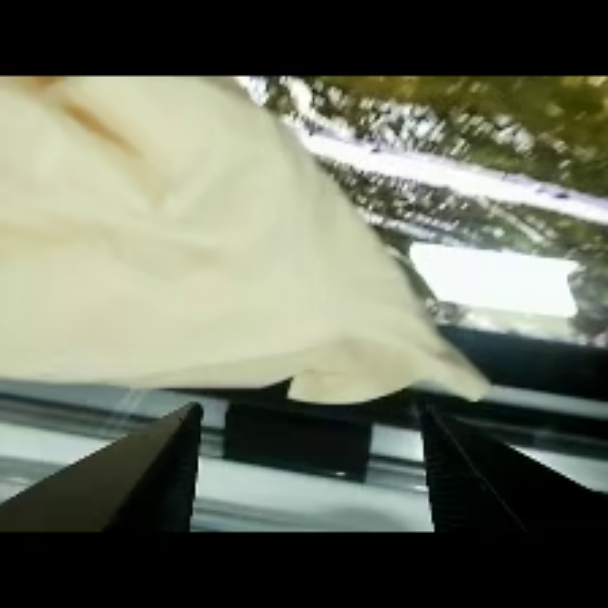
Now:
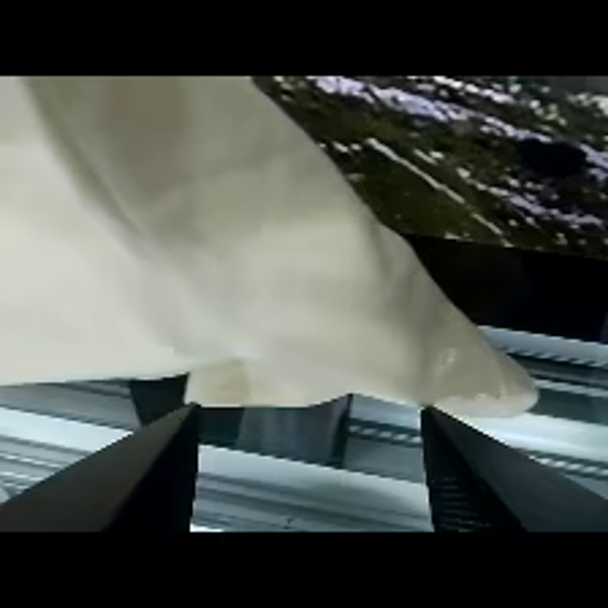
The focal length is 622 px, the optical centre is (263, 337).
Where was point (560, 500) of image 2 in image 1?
on the gripper
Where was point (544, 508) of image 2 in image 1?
on the gripper
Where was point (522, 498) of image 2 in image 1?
on the gripper
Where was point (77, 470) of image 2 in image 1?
on the gripper
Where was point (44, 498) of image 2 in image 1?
on the gripper
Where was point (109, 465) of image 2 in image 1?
on the gripper
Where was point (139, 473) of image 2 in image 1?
on the gripper
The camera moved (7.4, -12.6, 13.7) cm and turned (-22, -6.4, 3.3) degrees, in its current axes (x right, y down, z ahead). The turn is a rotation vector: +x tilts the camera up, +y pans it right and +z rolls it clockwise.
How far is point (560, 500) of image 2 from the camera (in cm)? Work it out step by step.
Same point in image 1: it moves with the camera, so can't triangulate
Depth ≈ 11.5 cm
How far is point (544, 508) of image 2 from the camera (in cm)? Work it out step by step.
Same point in image 1: it moves with the camera, so can't triangulate
Depth ≈ 11.4 cm
